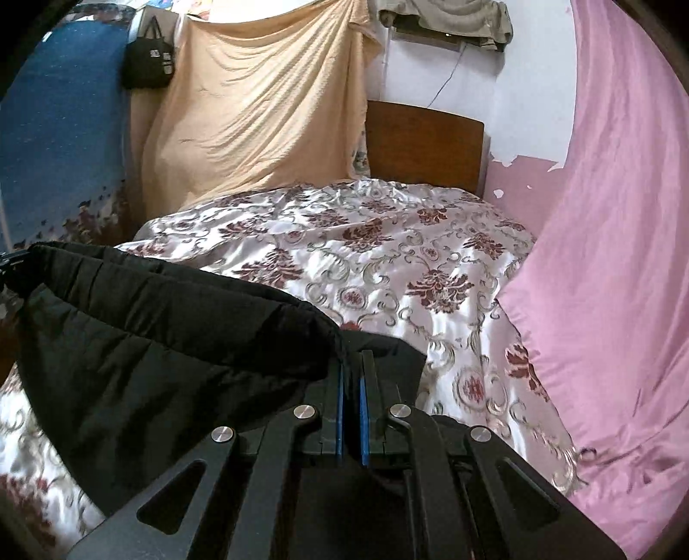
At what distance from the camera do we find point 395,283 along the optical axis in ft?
1.939

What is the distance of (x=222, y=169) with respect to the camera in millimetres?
1024

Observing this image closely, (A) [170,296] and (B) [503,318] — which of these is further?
(B) [503,318]

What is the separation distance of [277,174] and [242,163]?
18.3cm

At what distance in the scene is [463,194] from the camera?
127.7 centimetres

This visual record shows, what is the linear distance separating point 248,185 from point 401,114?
956mm

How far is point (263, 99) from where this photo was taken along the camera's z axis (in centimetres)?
101.9

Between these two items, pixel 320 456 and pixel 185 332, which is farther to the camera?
pixel 185 332

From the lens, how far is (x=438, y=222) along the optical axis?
0.880 m

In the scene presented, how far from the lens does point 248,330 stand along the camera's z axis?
0.144m

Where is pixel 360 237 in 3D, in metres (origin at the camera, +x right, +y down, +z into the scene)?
(0.043, -0.161, 0.770)

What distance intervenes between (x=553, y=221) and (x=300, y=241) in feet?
2.211

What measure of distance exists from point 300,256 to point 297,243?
0.064 metres

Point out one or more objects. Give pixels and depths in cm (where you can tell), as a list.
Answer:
- satin floral bedspread (387, 258): 66.0 cm
- wooden headboard (423, 142): 131.0 cm
- pink curtain (603, 258)
- black bag (149, 62)
- beige sheet (259, 107): 102.3 cm

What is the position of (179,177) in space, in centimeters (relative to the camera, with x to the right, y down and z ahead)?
(-79.4, -54.5, 99.0)

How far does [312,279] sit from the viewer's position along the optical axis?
573 mm

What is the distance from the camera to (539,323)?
0.436 m

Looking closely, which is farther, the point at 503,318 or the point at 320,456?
the point at 503,318
